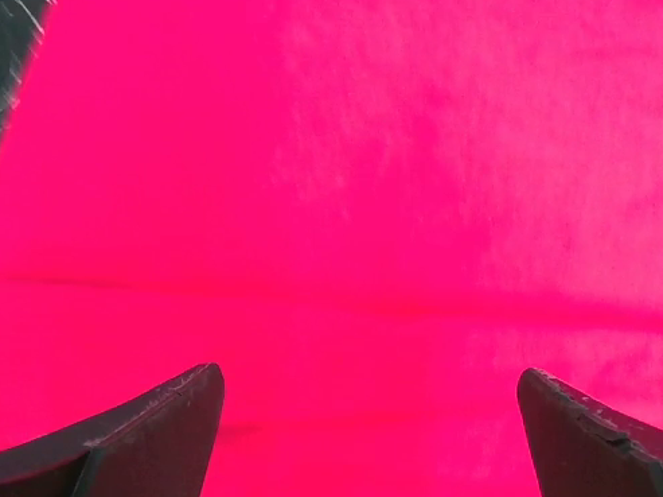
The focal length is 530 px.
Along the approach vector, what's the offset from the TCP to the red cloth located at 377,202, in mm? 112 mm
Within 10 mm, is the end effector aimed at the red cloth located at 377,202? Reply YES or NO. NO
